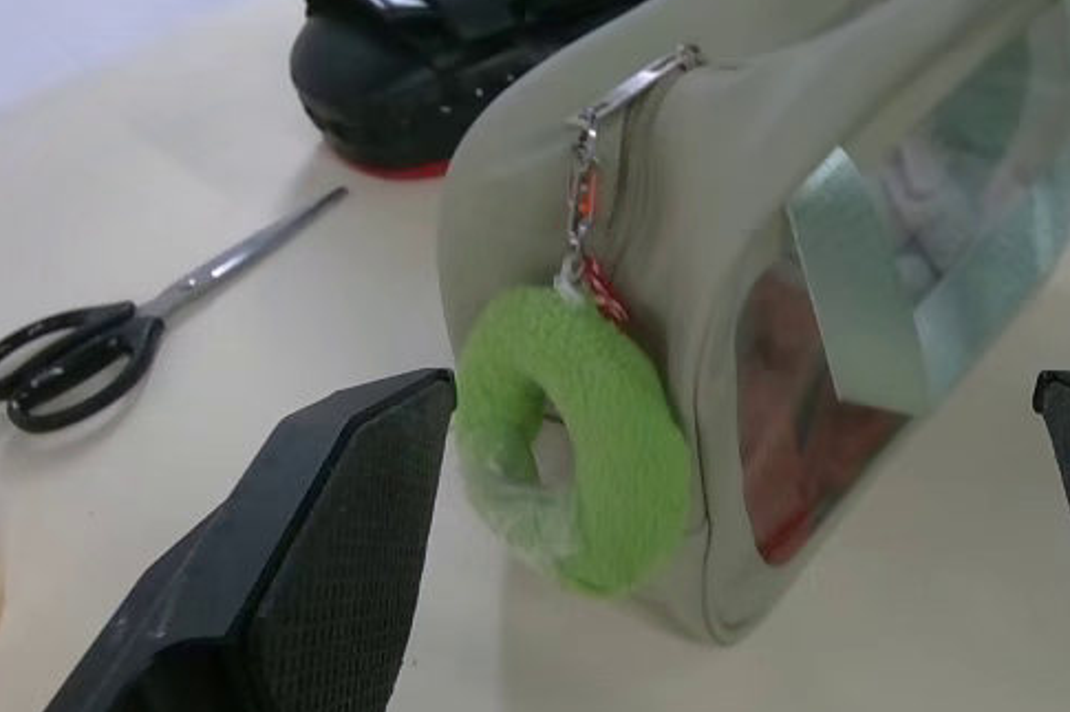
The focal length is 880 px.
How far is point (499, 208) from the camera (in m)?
0.191
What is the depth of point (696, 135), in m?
0.180
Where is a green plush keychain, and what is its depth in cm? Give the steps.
Location: (581, 433)
Edges: (505, 291), (627, 589)
Size in the image = sqrt((627 - 505)^2 + (589 - 291)^2) = 322 px
Real size: about 6.8 cm
Depth = focal length * real size / size in the image = 880 * 6.8 / 322 = 18.6 cm
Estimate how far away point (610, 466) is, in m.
0.171
